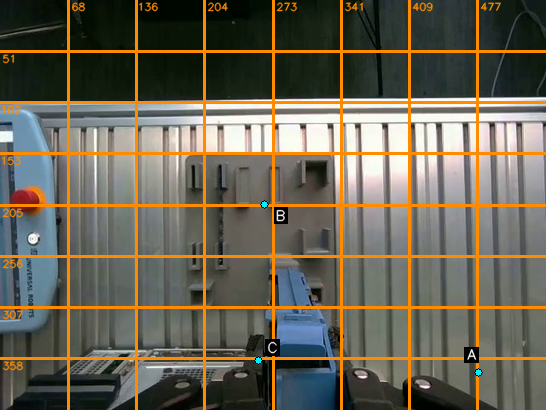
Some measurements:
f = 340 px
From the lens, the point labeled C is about 130 mm away.
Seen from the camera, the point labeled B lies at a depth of 471 mm.
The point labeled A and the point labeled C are 499 mm apart.
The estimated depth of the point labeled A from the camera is 483 mm.
